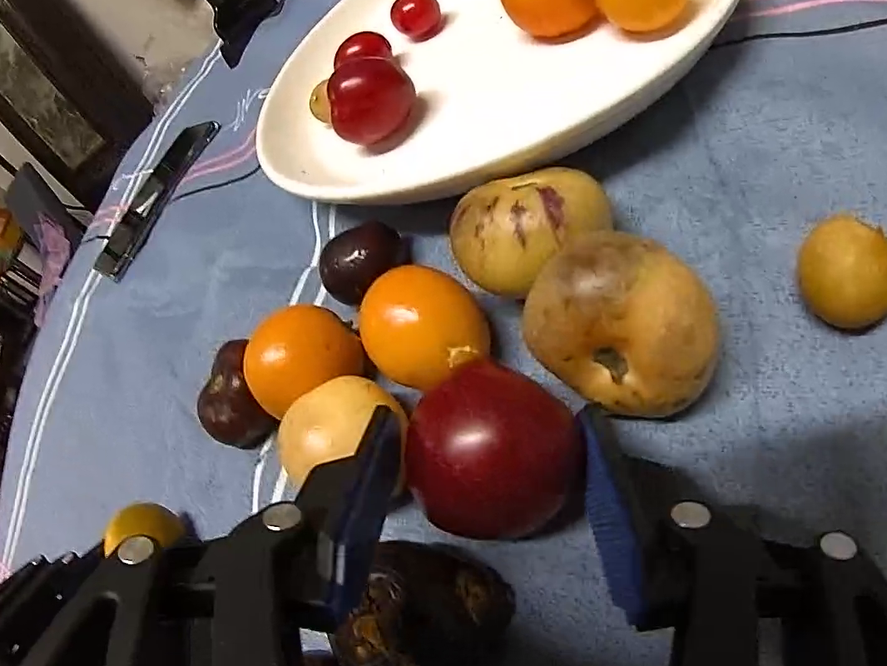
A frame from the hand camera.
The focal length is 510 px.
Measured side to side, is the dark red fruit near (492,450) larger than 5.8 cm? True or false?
False
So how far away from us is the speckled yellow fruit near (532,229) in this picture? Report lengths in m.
That's 0.124 m.
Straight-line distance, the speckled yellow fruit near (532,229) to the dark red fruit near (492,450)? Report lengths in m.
roughly 0.054 m
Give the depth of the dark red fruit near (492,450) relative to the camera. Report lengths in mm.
It's about 97 mm away.
